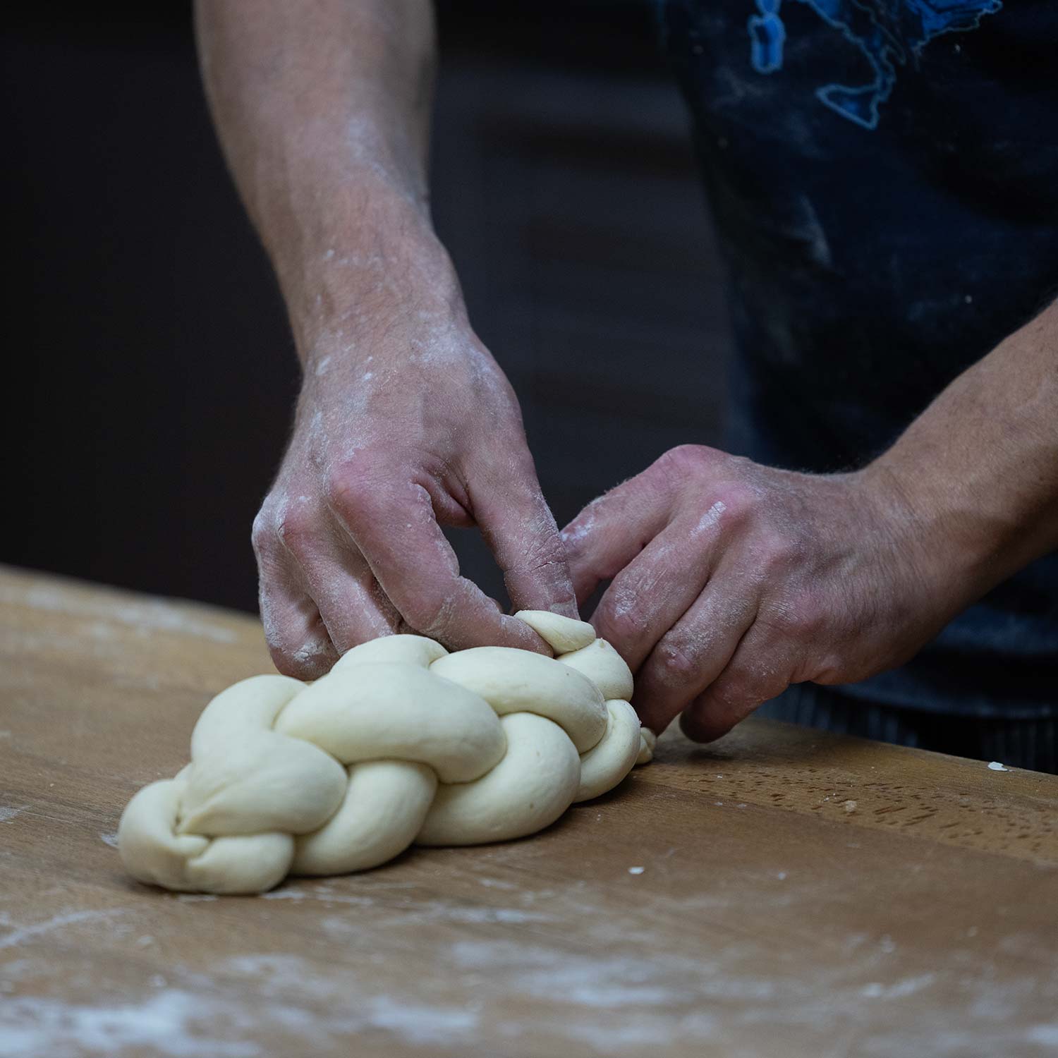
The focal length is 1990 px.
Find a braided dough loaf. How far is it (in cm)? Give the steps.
Location: (388, 759)
Endpoints: (118, 835), (630, 691)
Apparent span = sqrt((630 - 118)**2 + (835 - 691)**2) = 532 px
Actual span ~ 20.0 cm
Distance from the camera = focal length * actual span / apparent span = 1990 * 20.0 / 532 = 74.8 cm
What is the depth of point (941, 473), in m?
0.830
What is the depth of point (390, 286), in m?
0.899
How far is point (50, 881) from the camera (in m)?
0.743
